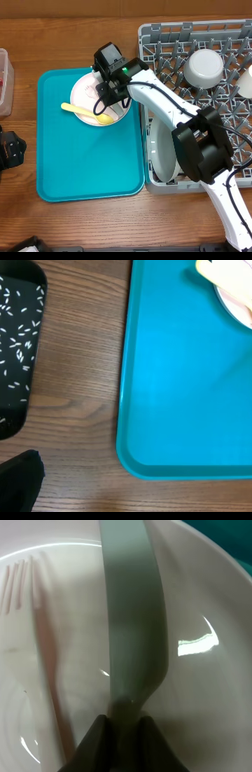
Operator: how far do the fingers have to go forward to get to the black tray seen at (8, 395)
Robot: 0.168 m
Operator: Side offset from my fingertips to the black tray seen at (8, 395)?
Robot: Left 0.172 m
